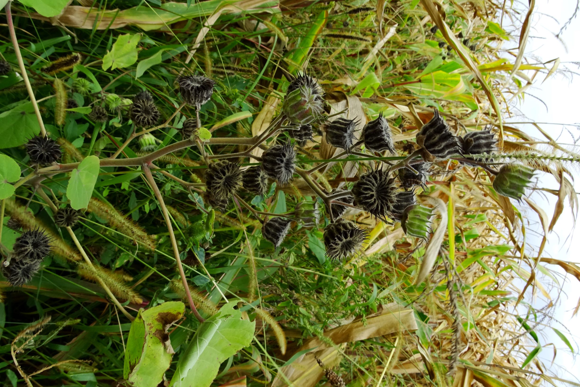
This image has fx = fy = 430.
Between the hairy plant stem seen at <171, 237> and the narrow green leaf seen at <83, 182>, the more distant from the lens is the hairy plant stem.
Between the spot at pixel <16, 305> and the spot at pixel <214, 183>, the more distant from the lens is the spot at pixel <16, 305>.
Between the spot at pixel <111, 104> and the spot at pixel <475, 145>, the more distant from the lens is the spot at pixel <111, 104>.
